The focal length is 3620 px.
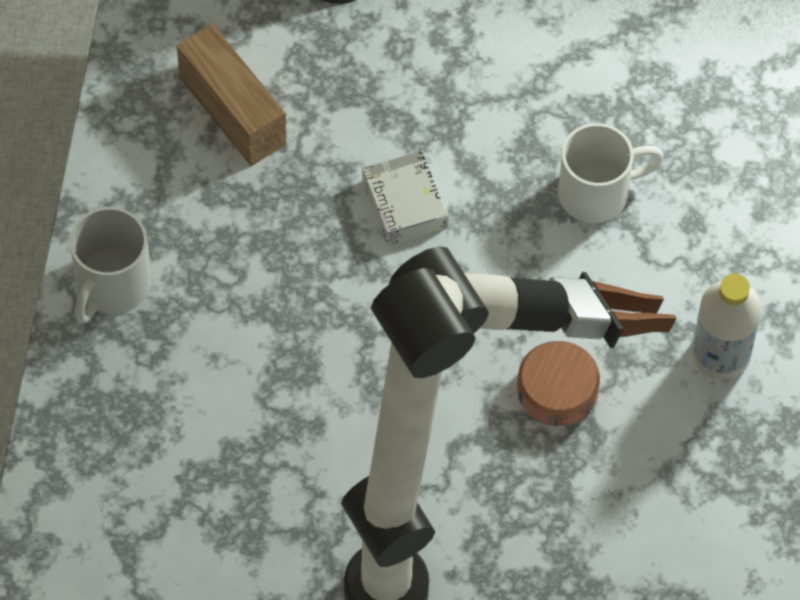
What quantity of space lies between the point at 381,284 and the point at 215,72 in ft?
0.947

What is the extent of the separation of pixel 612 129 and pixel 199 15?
0.488 m

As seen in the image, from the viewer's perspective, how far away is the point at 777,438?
3748mm

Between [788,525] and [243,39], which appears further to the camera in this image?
[243,39]

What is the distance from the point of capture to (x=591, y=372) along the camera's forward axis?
3.741 meters

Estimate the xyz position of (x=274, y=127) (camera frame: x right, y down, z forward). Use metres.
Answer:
(-0.133, -0.183, 3.846)

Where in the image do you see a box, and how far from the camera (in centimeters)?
(404, 198), 383.7 centimeters

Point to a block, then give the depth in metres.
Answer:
[231, 94], 3.844 metres

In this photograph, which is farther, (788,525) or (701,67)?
(701,67)

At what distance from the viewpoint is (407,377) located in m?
3.192

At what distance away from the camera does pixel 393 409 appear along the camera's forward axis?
325.4 cm

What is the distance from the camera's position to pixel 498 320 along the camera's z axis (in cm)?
331.7

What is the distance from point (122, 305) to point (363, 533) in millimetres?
457

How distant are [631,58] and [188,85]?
0.483 metres

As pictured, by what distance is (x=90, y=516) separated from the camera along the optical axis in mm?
3700

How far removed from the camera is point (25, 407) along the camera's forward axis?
12.315 feet

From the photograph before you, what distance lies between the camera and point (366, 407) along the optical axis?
3.758 m

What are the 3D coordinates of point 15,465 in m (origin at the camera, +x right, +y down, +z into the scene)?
(-0.395, 0.170, 3.724)
